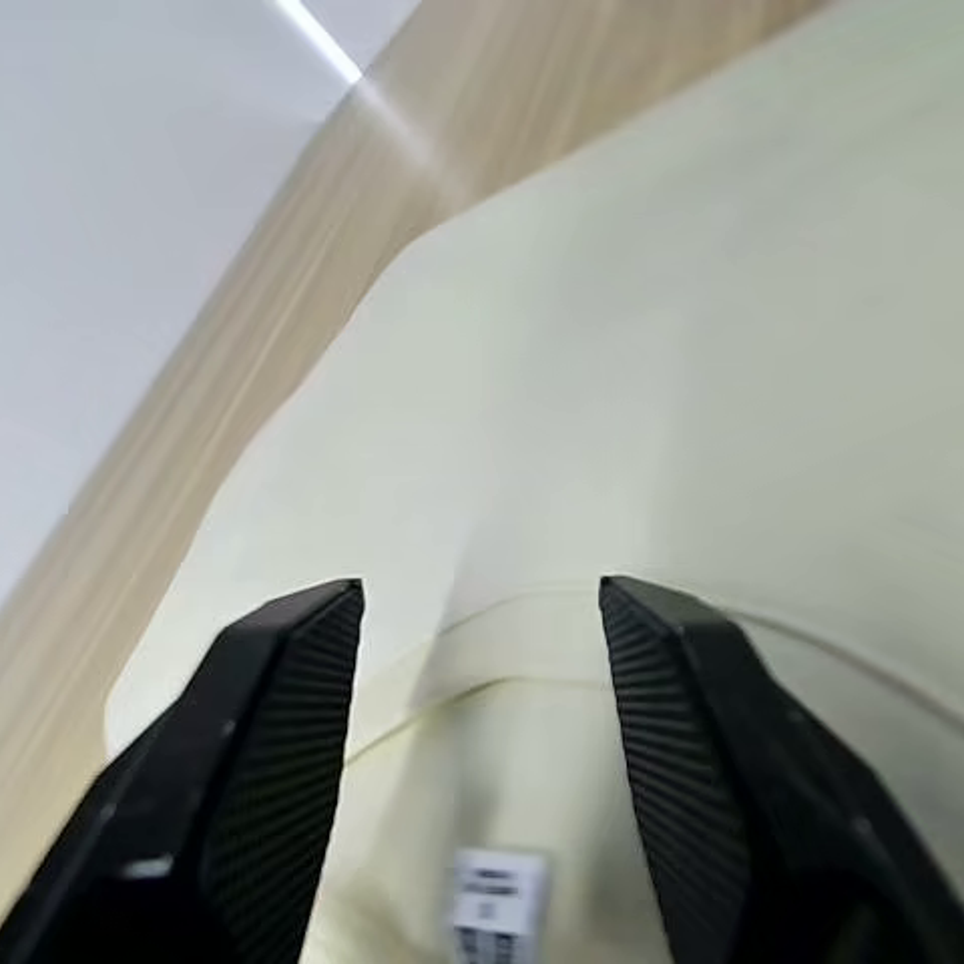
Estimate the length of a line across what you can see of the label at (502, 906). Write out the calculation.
Real size ≈ 1.5 cm
Opposite edges: (450, 906), (543, 906)
Apparent size = 543 - 450 = 93 px
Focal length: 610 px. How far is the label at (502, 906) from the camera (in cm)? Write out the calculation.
Depth = focal length × real size / apparent size = 610 × 1.5 / 93 = 9.8 cm
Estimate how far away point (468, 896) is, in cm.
10.0
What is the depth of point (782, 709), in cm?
6.1
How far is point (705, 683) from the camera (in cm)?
6.4
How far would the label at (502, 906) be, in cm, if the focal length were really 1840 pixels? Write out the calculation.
Depth = focal length × real size / apparent size = 1840 × 1.5 / 93 = 29.7 cm
